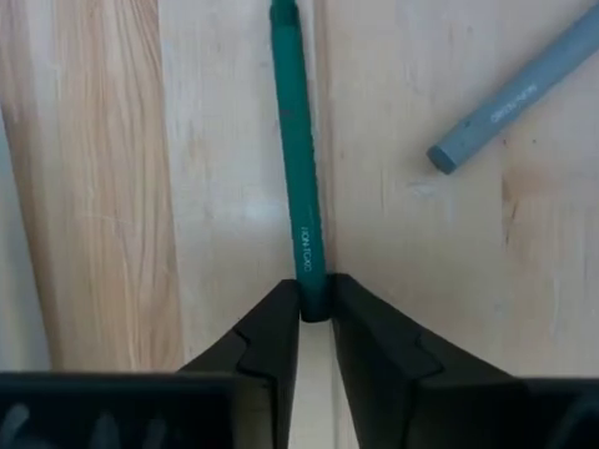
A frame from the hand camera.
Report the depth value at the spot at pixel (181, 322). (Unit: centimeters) 8.4 centimeters from the camera.
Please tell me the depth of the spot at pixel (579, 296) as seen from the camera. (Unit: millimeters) Depth: 73 millimeters.
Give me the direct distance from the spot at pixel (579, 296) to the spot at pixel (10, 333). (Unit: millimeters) The distance is about 112 millimeters.
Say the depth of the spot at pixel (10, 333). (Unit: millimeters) It's about 83 millimeters away.
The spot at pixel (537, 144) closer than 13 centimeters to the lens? Yes.
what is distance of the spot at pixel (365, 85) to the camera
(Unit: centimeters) Looks like 7.3 centimeters.
